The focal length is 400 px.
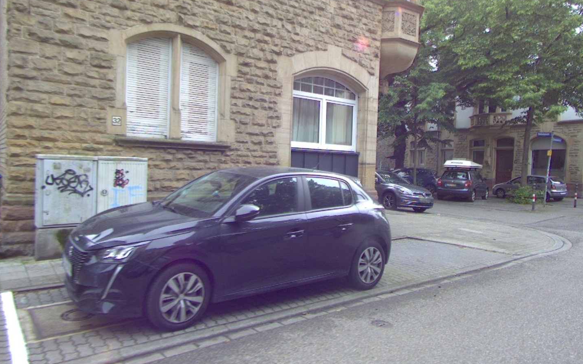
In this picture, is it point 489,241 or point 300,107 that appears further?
point 300,107

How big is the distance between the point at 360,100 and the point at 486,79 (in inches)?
450

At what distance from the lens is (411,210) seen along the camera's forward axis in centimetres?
1343

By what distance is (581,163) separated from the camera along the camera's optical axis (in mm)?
25955

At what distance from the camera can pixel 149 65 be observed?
670cm

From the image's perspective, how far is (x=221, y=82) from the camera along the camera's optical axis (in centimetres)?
745

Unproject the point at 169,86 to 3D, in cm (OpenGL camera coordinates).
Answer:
(-215, 161, -686)

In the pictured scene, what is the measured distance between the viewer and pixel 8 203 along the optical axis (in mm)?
5277

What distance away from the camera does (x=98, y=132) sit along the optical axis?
19.9 feet

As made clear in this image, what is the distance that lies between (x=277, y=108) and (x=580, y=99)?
52.1 feet

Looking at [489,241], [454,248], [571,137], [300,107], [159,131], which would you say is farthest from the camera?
[571,137]

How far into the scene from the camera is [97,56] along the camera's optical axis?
5962mm

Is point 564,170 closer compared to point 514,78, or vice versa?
point 514,78

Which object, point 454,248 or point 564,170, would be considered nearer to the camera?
point 454,248

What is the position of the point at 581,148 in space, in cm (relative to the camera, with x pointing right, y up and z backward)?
(1755, 198, -2592)

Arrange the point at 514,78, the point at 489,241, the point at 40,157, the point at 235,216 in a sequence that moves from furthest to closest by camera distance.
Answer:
the point at 514,78
the point at 489,241
the point at 40,157
the point at 235,216

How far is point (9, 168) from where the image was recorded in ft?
17.5

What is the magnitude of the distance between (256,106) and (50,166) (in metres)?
3.95

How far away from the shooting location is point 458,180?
19.6 m

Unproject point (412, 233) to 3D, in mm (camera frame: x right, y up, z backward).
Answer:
(2513, -1040, -8676)

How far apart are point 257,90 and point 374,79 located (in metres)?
3.62

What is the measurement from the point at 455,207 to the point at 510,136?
666 inches

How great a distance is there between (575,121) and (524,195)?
33.8 feet
